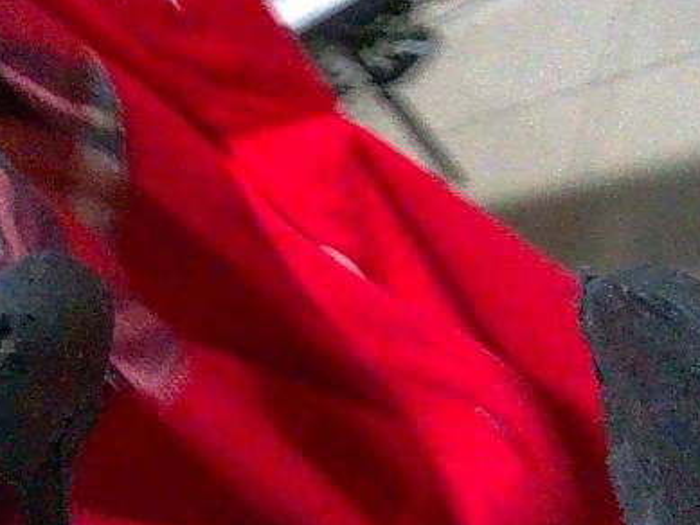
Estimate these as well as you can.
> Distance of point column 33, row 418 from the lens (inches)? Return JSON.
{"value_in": 2.8}
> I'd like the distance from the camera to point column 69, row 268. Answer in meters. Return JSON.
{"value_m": 0.089}
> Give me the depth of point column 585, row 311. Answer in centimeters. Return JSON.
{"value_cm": 10.7}
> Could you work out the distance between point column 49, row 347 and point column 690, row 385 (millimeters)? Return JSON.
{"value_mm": 67}
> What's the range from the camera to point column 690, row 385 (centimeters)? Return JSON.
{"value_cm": 7.9}
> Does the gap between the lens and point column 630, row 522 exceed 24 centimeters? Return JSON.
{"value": false}
